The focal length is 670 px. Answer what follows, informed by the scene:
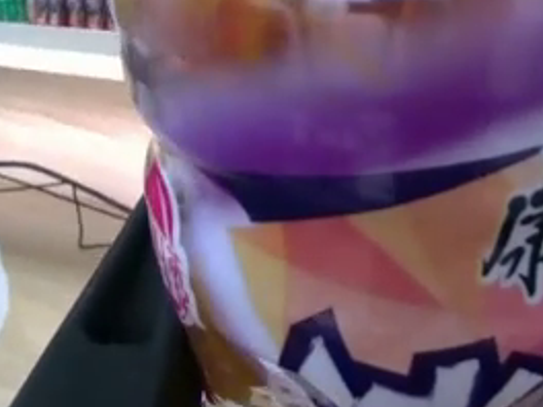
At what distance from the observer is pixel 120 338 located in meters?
0.086

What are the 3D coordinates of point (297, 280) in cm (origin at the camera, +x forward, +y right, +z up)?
(6.7, 0.3, -0.7)

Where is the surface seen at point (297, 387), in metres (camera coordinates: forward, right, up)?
(0.074, 0.003, -0.020)

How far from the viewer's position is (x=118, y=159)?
708 millimetres

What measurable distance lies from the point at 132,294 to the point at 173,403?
17 mm

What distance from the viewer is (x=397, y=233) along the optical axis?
62mm

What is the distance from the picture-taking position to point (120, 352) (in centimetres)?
8.0

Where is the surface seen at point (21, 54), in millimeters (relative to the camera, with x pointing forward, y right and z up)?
(583, -213, 129)

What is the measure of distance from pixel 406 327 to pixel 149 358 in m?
0.031

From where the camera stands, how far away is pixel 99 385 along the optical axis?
7.6 cm

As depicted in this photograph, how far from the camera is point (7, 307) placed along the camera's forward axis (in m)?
0.536

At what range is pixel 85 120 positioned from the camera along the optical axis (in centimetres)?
71.1

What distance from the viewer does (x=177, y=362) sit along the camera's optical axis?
0.082 meters

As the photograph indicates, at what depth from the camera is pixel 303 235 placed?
0.064 meters
